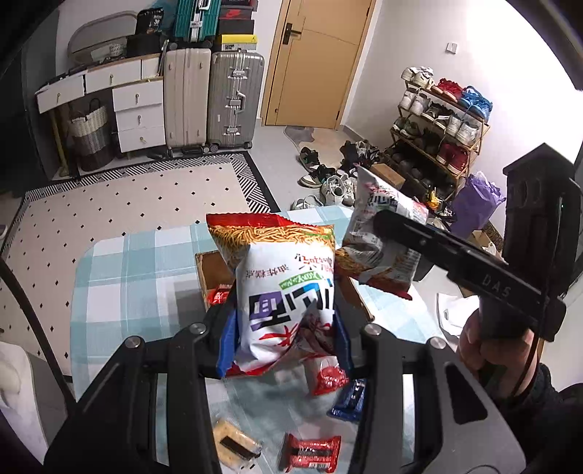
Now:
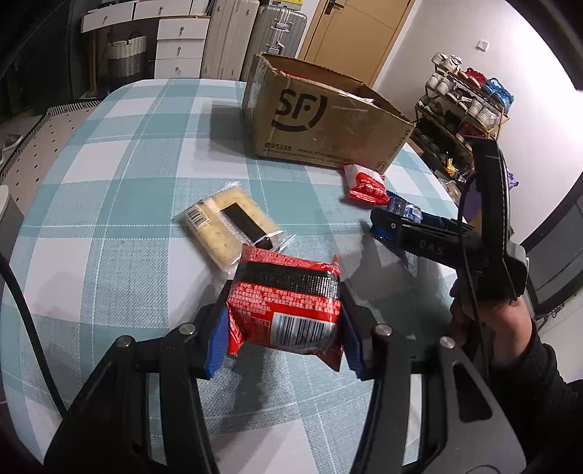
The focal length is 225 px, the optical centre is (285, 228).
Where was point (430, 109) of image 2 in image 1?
[407, 132]
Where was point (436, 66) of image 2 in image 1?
[407, 82]
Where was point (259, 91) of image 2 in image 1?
hidden
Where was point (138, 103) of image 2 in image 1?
[108, 296]
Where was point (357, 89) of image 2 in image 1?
hidden
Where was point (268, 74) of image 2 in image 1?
hidden
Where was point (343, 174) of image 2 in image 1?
[304, 362]
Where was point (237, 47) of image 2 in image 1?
[197, 106]
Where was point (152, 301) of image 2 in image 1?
out of view
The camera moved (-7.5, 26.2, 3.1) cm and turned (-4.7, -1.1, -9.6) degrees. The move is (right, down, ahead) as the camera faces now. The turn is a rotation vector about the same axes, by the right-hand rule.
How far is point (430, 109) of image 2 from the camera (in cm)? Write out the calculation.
Match in image 1: (407, 132)
Lens distortion: too large to triangulate
Depth by eye ≈ 127.5 cm
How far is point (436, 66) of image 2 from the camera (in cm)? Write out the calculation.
Match in image 1: (407, 82)
Lens distortion: too large to triangulate
Depth by eye ≈ 110.9 cm
